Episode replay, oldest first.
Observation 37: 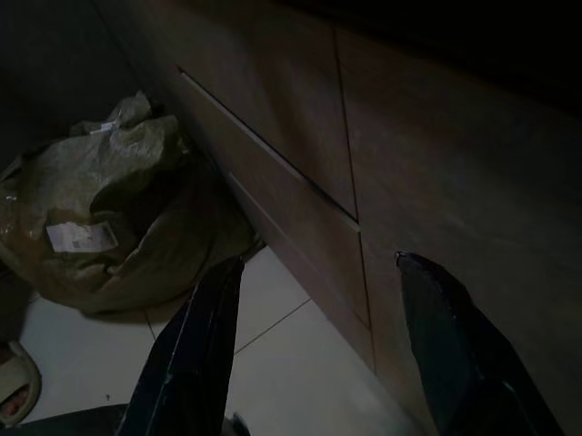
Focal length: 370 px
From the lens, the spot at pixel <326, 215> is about 392 mm away.
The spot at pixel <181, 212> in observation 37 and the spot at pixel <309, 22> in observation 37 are 720 mm apart.
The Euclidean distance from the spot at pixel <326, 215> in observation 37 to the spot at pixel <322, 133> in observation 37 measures 129 mm.
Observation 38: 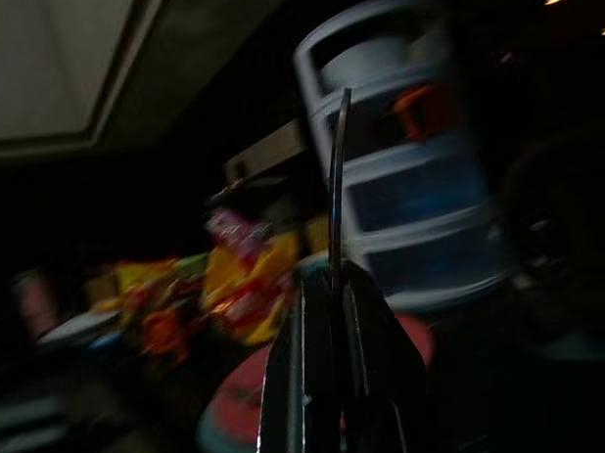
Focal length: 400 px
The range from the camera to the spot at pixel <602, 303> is 306 mm.
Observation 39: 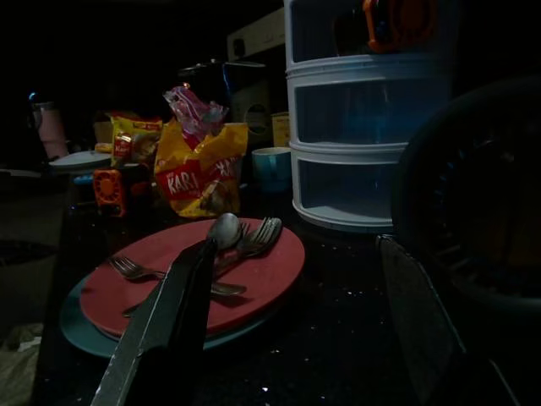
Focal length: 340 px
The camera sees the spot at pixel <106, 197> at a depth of 586 mm.
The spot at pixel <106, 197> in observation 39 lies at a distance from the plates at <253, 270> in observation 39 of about 364 mm.
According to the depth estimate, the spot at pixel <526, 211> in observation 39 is 215 mm from the camera.
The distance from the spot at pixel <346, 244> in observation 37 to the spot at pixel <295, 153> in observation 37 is 113 mm.
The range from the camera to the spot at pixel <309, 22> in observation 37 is 212 mm.
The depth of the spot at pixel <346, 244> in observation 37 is 395 mm.
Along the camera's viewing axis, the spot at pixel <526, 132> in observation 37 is 129 mm out.
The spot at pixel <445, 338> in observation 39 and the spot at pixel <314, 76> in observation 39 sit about 422 mm from each other.
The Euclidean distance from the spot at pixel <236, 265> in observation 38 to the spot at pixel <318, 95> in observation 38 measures 297 mm.
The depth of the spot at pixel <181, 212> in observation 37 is 871 mm.
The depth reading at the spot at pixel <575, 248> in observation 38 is 322 mm.
